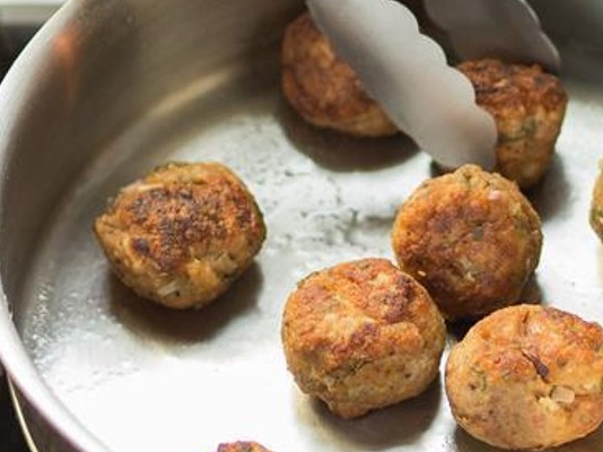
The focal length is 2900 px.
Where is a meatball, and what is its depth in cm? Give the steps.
Pixel: (182, 233)
Opposite edges: (106, 253), (259, 213)
Size in pixels = sqrt((259 - 106)^2 + (253 - 213)^2) = 158 px
True size: about 4.9 cm
Depth = focal length * true size / size in pixels = 2900 * 4.9 / 158 = 89.9 cm
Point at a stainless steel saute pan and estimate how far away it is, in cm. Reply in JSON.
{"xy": [347, 201], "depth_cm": 95.3}
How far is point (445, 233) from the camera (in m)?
0.889
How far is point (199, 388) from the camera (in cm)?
89.4
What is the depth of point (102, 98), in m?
0.952
